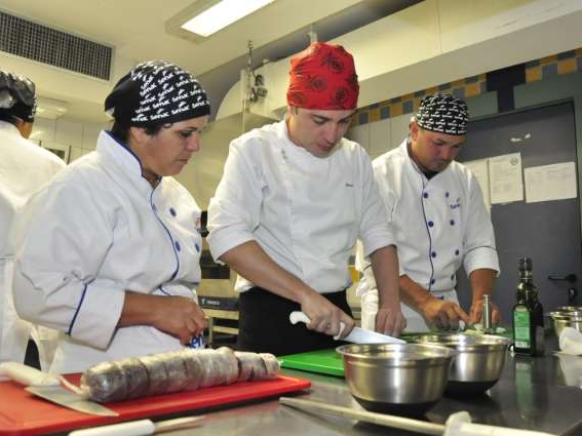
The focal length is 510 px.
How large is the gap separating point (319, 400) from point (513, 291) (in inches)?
102

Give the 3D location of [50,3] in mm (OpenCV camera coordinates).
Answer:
(-1433, -1280, 3047)

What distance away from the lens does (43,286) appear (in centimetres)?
97

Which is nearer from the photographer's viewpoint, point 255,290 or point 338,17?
point 255,290

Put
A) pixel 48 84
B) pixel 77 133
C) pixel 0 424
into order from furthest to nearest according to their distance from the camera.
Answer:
1. pixel 77 133
2. pixel 48 84
3. pixel 0 424

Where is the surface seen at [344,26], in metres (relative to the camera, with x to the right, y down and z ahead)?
(0.38, -1.37, 3.63)

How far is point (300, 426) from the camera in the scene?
27.3 inches

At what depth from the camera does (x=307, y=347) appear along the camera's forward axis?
4.65 ft

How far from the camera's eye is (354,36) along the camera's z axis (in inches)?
128

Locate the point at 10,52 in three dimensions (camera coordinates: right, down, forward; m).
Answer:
(-1.74, -1.02, 3.16)

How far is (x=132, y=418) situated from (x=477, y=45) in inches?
101

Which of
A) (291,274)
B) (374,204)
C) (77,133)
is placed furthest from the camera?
(77,133)

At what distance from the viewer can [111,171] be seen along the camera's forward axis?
3.75 ft

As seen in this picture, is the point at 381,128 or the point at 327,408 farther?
the point at 381,128

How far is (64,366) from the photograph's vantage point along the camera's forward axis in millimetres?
1100

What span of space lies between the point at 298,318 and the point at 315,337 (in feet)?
0.97

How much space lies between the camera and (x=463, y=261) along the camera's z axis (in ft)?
6.97

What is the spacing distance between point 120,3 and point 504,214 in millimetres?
2651

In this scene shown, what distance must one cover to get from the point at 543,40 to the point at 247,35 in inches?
71.3

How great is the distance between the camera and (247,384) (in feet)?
2.89

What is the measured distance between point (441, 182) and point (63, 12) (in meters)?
2.56

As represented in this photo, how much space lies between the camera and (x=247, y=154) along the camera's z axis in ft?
4.86

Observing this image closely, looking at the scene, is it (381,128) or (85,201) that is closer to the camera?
(85,201)
